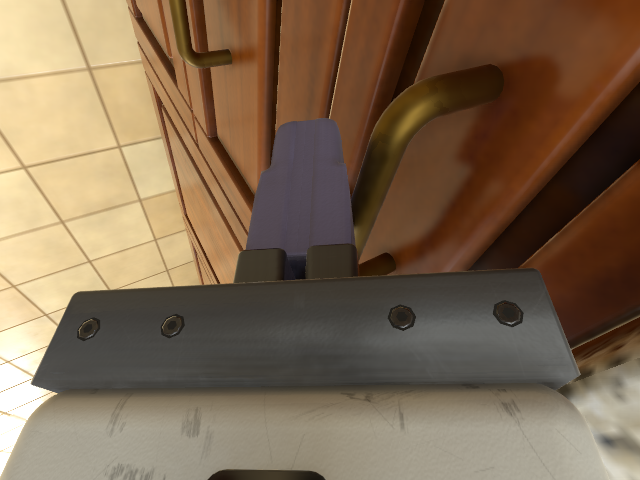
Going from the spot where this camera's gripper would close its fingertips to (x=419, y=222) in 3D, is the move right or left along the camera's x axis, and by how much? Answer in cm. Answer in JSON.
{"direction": "right", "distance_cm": 4.5}

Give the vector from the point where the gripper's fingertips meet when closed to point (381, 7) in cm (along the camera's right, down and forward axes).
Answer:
(2.4, -5.7, 0.1)

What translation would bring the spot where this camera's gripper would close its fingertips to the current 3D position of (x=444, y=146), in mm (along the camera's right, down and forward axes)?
(47, -7, 1)

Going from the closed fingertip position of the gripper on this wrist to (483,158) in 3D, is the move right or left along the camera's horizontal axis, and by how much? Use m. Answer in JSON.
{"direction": "right", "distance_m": 0.056}

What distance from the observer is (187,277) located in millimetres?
1470

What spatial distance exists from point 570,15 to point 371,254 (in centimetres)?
13.4

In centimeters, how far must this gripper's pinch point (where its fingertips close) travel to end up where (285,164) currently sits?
2.9

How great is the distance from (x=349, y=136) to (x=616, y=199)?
0.371 ft

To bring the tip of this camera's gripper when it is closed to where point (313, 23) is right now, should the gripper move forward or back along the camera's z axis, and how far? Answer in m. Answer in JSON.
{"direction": "forward", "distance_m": 0.041}

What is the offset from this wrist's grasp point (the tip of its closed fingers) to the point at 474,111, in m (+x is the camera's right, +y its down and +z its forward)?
(0.051, -0.014, -0.014)

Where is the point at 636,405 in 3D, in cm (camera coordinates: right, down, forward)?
(7.2, 3.8, 8.1)

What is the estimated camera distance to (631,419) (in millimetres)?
83

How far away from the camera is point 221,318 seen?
6.8 cm

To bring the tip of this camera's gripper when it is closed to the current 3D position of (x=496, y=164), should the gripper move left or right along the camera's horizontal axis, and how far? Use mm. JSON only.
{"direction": "right", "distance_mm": 58}

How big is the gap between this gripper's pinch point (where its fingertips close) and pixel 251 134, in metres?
0.193

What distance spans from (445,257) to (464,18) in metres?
0.086

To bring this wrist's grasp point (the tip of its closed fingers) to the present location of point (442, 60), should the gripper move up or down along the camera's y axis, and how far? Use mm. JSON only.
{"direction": "up", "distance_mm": 32}

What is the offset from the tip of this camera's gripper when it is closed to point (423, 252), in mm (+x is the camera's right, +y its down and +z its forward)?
(48, 33, 32)

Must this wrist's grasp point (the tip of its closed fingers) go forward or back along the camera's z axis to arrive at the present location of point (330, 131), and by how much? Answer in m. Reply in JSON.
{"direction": "back", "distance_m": 0.021}

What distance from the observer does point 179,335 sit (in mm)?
67
